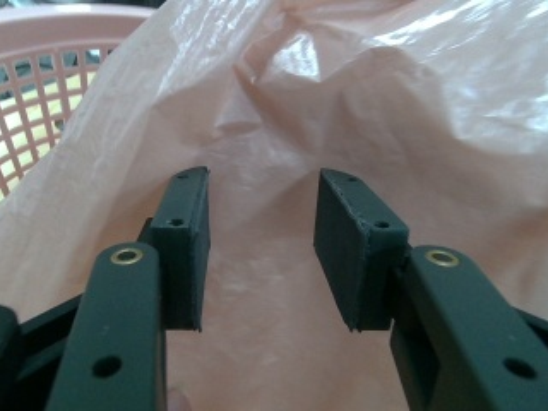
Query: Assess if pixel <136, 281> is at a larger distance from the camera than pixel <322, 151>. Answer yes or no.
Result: No.
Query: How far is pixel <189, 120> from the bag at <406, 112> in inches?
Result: 2.7
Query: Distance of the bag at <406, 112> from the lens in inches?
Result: 4.8
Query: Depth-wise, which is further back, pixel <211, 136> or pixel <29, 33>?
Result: pixel <29, 33>
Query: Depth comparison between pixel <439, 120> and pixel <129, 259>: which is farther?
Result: pixel <439, 120>
